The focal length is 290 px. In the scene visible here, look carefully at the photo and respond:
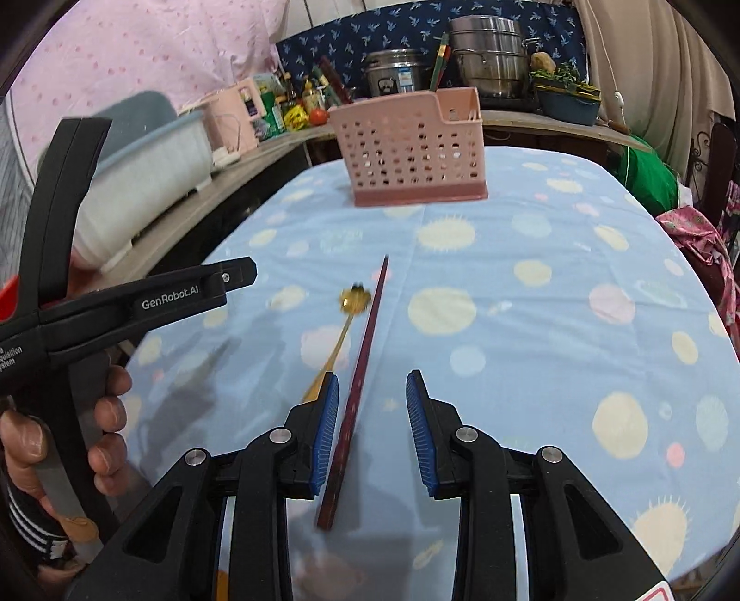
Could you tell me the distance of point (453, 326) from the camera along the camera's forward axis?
0.21m

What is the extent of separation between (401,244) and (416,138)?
0.14m

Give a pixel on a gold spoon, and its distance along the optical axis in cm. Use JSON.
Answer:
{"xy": [345, 324], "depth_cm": 23.2}

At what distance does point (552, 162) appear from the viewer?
40.3cm

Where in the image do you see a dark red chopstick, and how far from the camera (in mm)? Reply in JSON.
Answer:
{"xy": [359, 384], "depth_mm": 188}

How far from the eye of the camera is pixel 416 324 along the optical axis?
0.707 feet

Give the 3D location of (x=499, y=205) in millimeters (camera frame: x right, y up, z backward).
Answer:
(157, 130, -310)

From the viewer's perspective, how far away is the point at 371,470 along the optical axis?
5.78 inches

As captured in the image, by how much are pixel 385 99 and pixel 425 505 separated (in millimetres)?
370

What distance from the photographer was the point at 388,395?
0.18 m

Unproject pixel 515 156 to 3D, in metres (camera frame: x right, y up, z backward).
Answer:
(0.273, 0.293, -0.438)

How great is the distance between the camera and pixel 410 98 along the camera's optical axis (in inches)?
10.00

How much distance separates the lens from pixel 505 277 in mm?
227

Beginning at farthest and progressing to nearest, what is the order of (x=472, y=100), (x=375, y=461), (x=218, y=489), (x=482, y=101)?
(x=482, y=101) → (x=472, y=100) → (x=375, y=461) → (x=218, y=489)

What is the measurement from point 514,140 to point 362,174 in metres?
0.67

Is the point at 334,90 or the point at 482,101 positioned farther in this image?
the point at 482,101

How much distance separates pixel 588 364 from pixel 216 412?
0.922 feet

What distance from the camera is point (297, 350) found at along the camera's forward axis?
0.735 ft

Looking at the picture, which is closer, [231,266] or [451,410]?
[451,410]
